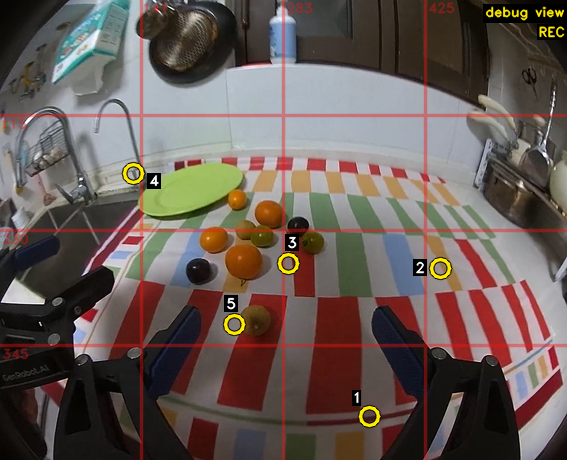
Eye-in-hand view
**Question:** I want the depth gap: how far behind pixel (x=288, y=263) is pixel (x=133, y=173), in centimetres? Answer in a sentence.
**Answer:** Behind pixel (x=288, y=263), at a greater camera distance, sits pixel (x=133, y=173), by 14.3 centimeters.

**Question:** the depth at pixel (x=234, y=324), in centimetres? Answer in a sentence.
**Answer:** In this image, the depth of pixel (x=234, y=324) is roughly 19.3 centimeters.

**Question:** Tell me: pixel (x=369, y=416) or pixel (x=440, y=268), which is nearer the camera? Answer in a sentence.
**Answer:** Pixel (x=369, y=416) and pixel (x=440, y=268) differ in depth, and the closer of them is pixel (x=369, y=416).

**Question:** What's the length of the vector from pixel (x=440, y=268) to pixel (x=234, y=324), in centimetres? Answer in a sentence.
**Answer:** In the real scene, pixel (x=440, y=268) and pixel (x=234, y=324) are separated by 26.5 centimeters, point to point.

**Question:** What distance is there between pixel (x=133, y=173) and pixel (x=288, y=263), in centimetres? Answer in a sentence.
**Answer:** The Euclidean distance from pixel (x=133, y=173) to pixel (x=288, y=263) measures 42.8 centimeters.

